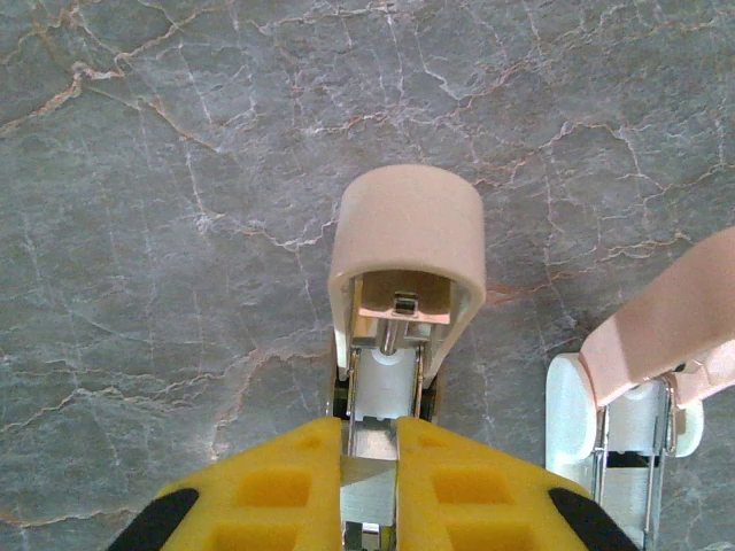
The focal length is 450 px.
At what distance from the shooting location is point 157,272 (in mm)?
127

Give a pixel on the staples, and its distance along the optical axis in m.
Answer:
(370, 488), 0.095 m

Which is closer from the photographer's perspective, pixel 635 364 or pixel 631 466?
pixel 635 364

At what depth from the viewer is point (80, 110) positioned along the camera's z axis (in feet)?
0.409

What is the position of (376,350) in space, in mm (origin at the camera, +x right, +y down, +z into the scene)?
(1, 18, 103)

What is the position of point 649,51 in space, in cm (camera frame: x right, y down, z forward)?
(7.6, -6.1, 12.2)

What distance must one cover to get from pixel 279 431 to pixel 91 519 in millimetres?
63

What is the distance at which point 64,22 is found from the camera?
0.404ft

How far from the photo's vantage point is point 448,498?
0.072 meters

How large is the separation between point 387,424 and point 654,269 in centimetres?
8.6

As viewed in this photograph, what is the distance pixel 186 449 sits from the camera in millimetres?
130

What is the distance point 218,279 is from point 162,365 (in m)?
0.030

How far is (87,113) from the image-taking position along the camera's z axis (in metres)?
0.125

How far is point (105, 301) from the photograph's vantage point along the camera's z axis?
128 millimetres

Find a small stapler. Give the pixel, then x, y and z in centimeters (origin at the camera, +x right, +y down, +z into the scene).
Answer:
(408, 246), at (0.4, -0.3, 5.5)

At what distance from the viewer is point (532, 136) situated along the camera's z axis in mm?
124

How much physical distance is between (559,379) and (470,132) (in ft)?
0.232

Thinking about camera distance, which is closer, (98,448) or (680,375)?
(680,375)

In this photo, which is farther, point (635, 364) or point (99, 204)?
point (99, 204)
